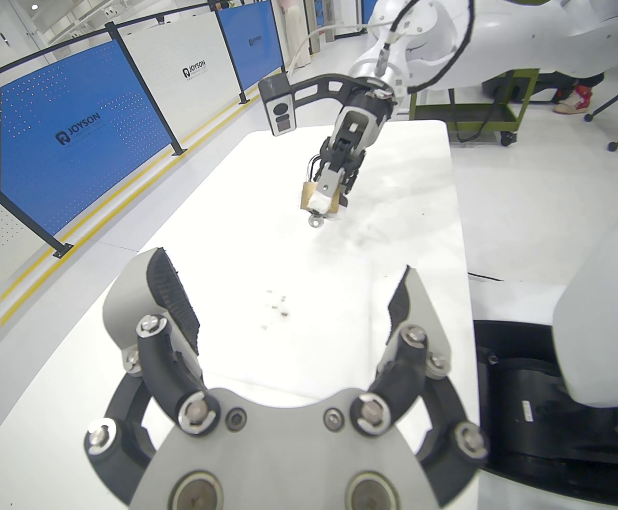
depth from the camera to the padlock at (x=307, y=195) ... 0.261 m
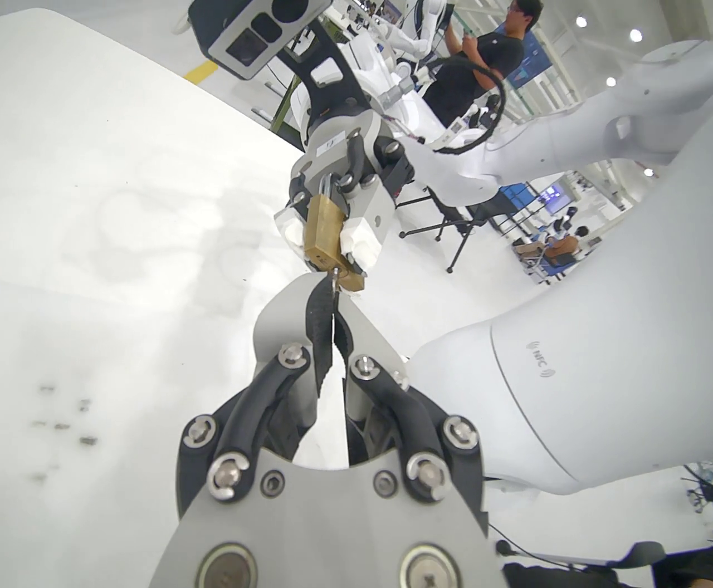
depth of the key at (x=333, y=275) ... 0.128 m
